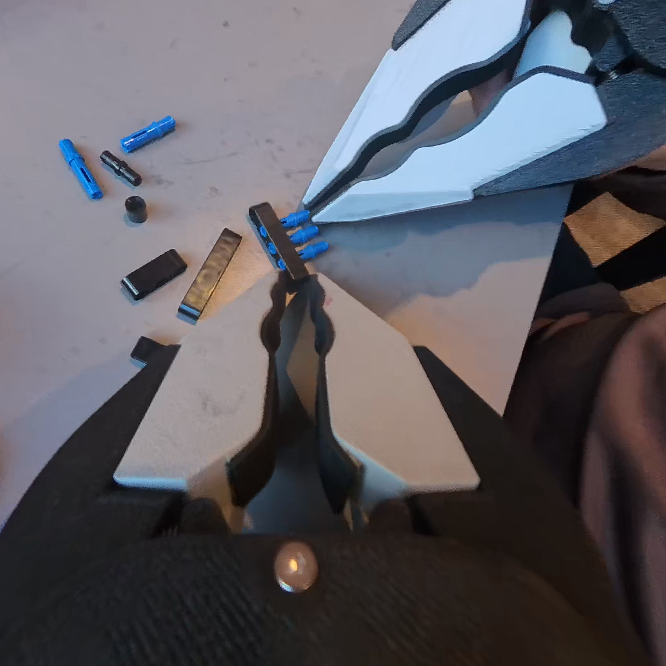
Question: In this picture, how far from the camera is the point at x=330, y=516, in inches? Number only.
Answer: 5.6

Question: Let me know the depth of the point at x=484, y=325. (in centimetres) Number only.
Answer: 18.9

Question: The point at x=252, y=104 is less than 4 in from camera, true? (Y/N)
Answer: N

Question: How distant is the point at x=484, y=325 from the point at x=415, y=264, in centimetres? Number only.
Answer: 4.6

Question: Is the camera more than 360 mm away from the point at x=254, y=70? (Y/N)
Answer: N

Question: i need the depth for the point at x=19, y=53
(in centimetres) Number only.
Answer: 12.7

